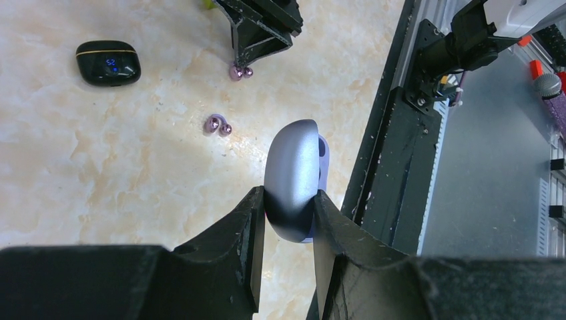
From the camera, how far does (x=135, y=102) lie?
0.992 feet

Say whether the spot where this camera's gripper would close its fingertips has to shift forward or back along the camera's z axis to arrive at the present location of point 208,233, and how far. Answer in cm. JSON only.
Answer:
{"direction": "back", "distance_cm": 6.1}

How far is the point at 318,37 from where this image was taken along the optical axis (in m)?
0.44

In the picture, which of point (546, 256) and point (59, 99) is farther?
point (546, 256)

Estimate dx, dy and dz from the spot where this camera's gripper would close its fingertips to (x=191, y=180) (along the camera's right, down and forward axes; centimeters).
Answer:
(-10.5, 0.3, 16.7)

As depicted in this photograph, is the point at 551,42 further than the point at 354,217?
Yes

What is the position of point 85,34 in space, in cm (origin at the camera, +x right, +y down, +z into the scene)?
(-20.7, -12.8, 29.0)

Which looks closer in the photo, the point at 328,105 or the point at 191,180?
the point at 191,180

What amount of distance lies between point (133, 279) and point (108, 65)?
0.31 metres

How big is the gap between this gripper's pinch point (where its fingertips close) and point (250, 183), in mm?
203

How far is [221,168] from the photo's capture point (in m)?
0.33

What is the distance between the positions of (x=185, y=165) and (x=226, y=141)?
0.06 metres

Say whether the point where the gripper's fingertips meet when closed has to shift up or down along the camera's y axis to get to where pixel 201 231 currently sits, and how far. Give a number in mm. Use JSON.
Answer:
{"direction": "down", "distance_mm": 58}

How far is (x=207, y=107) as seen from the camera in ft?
1.11

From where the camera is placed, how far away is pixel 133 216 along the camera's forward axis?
284 millimetres

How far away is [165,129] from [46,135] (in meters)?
0.10

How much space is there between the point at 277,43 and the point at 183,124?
0.452 feet

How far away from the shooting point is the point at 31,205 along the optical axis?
25.0 cm

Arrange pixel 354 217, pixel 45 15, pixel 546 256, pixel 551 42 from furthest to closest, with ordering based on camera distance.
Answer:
pixel 551 42 > pixel 546 256 > pixel 354 217 > pixel 45 15

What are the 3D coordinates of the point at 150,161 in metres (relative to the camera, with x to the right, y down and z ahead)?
(-0.143, 0.002, 0.300)

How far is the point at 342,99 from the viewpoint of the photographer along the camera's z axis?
437mm

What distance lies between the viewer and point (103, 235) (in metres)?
0.27

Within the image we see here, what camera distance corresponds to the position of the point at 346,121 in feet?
1.42

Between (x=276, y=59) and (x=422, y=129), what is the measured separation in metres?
0.28

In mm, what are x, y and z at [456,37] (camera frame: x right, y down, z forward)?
(264, -191, 446)

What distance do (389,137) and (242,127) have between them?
247 millimetres

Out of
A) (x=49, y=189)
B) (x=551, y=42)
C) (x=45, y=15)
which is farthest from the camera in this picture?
(x=551, y=42)
